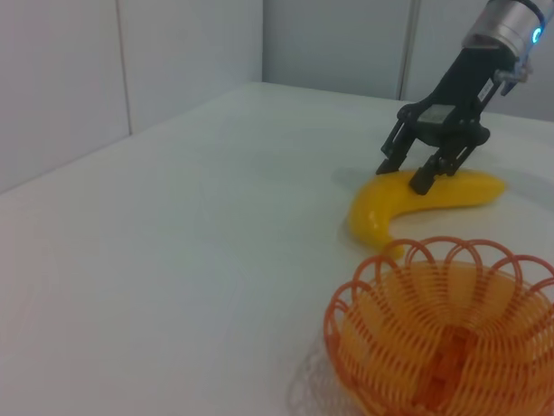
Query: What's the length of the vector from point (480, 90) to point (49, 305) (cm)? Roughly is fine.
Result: 38 cm.
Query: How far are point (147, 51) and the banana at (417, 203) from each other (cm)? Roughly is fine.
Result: 37 cm.
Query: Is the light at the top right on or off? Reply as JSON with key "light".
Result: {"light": "on"}
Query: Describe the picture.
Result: A dark robot gripper reaches down to a yellow banana on a white table, with an orange woven basket with a looped rim in the foreground.
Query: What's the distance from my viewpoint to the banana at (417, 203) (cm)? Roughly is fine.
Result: 48 cm.
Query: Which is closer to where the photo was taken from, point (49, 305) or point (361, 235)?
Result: Point (49, 305).
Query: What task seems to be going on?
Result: A robot gripper seems to be grasping a banana, perhaps to put it in the basket.
